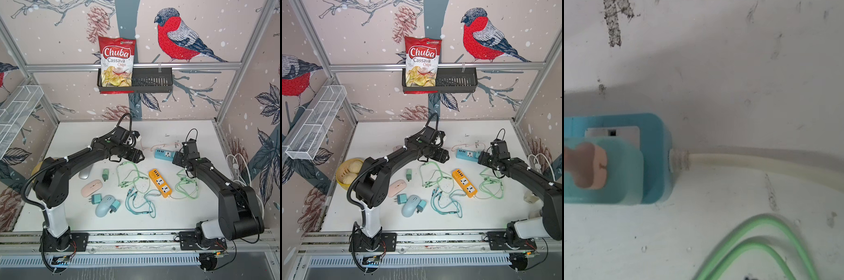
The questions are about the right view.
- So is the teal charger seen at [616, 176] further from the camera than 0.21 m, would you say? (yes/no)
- No
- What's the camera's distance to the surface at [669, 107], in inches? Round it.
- Around 7 in.
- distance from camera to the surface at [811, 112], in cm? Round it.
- Somewhere near 19 cm.
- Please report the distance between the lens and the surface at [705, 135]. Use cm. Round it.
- Depth: 18 cm.
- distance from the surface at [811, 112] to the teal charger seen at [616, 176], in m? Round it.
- Looks like 0.13 m.
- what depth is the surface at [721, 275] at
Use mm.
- Depth: 171 mm.
